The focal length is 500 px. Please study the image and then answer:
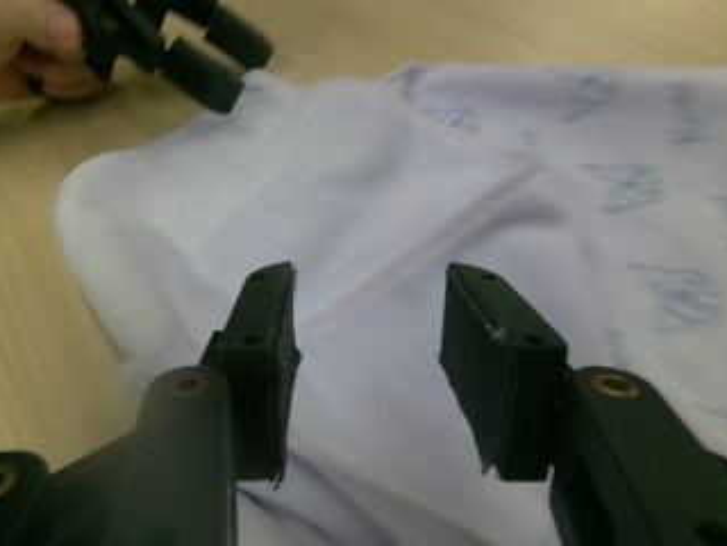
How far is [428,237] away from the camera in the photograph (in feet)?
0.685

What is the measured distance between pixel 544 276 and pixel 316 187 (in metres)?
0.109

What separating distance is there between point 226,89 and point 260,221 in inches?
3.25

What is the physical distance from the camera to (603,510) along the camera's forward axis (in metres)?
0.065

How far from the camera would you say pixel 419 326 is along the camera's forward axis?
0.186 m

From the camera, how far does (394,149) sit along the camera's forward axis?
243mm

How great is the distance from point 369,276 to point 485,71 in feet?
0.426

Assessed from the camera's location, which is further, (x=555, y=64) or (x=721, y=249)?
(x=555, y=64)

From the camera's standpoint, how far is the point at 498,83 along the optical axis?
0.250 meters

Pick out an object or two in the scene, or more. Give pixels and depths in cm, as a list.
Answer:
- towel (641, 228): 19.7 cm

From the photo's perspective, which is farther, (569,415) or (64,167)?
(64,167)

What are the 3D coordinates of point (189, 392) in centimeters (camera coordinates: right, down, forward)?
(-2.4, 1.7, 6.8)

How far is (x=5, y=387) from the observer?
7.69 inches

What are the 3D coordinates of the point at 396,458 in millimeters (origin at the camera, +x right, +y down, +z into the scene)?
(10, 60, 160)

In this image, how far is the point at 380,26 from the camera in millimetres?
308

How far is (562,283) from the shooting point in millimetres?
188

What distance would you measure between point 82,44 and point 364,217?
184 mm

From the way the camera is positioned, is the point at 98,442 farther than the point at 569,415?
Yes
